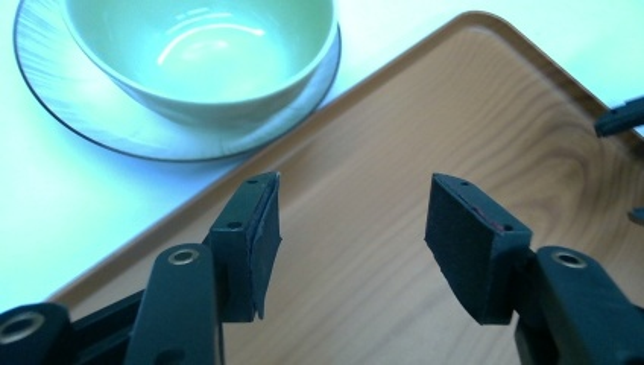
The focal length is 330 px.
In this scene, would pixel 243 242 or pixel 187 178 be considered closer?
pixel 243 242

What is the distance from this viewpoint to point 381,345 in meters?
0.176

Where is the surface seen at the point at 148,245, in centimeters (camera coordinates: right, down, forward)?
(-9.0, 3.2, 16.9)

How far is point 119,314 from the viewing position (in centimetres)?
6.5

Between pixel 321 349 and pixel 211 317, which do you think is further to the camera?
pixel 321 349

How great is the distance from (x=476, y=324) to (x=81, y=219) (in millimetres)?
226

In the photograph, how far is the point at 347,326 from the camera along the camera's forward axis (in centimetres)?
17.6

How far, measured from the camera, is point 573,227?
22.1 centimetres

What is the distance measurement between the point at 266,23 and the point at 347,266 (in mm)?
170

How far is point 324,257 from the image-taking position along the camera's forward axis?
187mm

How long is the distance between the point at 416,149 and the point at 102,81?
0.663 feet

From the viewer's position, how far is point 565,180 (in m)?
0.233

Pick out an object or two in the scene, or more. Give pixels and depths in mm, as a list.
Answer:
- bowl (205, 52): 220 mm

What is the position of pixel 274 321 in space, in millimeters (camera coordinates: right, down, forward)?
(-25, 72, 171)

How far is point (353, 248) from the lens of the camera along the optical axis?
19.2 cm

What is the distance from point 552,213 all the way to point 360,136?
140 mm

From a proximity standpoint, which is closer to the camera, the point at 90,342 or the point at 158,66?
the point at 90,342

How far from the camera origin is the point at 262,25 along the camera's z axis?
0.228 metres
